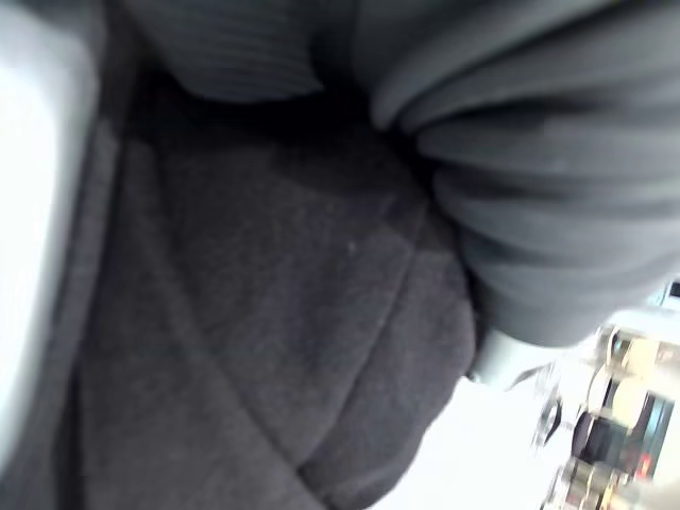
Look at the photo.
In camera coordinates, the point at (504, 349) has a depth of 126 mm.
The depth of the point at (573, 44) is 65 mm.
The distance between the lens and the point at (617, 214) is 90 mm.
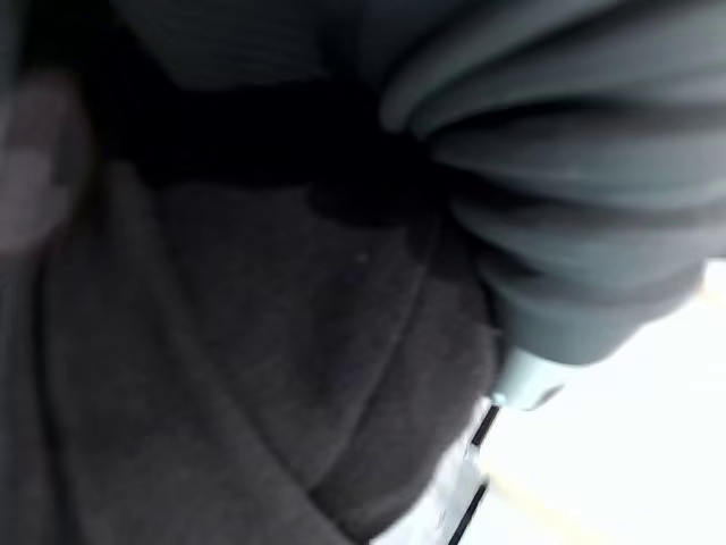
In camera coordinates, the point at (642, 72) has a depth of 74 mm.
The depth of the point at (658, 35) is 64 mm.
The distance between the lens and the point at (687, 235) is 98 mm.
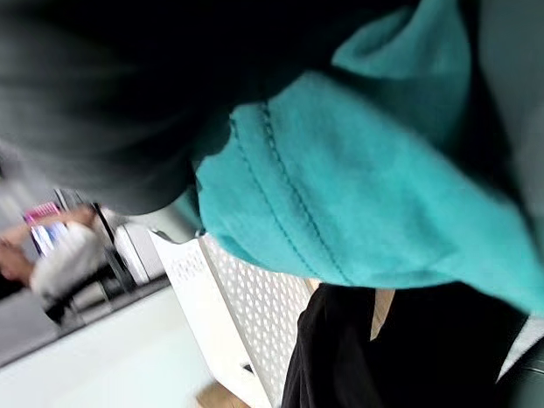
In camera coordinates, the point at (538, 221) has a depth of 74 mm.
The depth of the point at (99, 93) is 75 mm.
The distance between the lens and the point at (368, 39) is 78 mm.
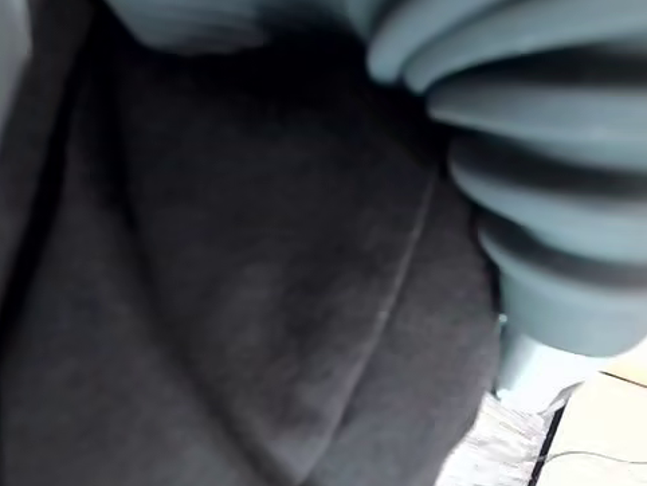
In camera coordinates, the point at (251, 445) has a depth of 85 mm.
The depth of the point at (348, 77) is 102 mm.
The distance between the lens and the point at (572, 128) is 70 mm.
